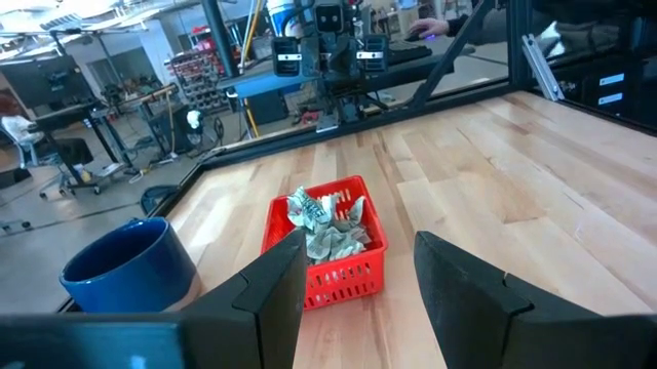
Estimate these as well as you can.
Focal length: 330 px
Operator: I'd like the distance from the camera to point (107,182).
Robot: 2.89m
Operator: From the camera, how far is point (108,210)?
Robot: 2.39m
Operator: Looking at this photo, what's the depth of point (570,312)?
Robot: 0.06m
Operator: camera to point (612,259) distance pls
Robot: 0.22m
